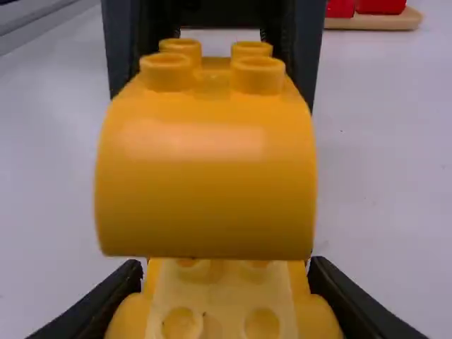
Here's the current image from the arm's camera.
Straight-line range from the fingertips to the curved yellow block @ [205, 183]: 0.064m.
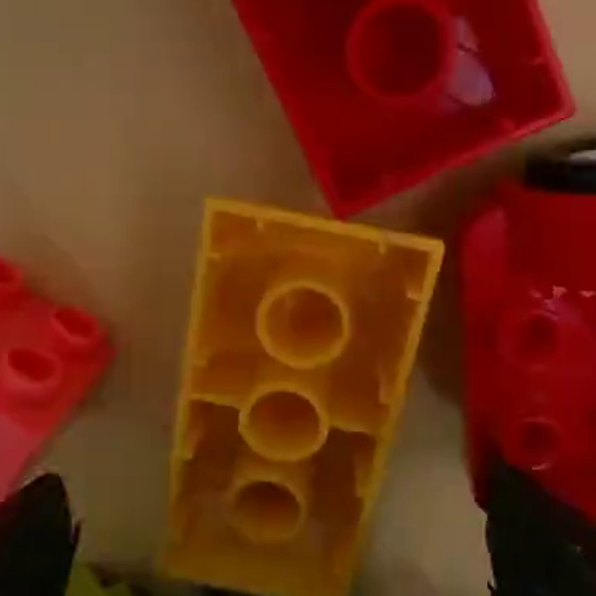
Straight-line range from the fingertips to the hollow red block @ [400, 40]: 0.068m.
